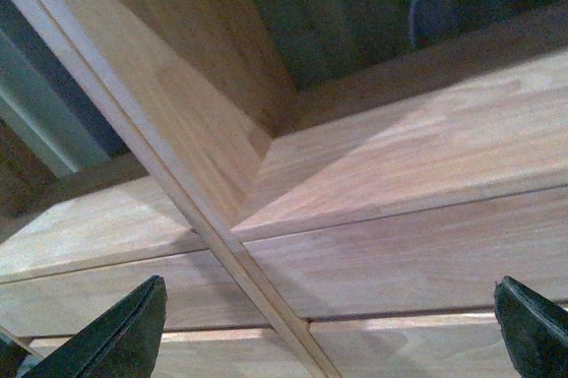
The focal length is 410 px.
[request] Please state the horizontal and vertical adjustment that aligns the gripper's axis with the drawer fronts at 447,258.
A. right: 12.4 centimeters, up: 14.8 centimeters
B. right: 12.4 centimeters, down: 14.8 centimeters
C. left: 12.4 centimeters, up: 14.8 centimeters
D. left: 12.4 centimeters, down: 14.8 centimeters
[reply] B
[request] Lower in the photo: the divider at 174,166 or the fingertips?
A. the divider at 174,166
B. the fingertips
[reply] B
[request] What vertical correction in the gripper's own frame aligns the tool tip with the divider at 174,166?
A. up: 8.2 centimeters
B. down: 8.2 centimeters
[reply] B
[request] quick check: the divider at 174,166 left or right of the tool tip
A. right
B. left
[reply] B
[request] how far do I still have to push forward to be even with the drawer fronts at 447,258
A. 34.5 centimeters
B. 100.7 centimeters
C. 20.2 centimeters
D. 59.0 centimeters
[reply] C
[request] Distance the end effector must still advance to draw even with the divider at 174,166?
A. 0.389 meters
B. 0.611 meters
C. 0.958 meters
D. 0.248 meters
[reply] D
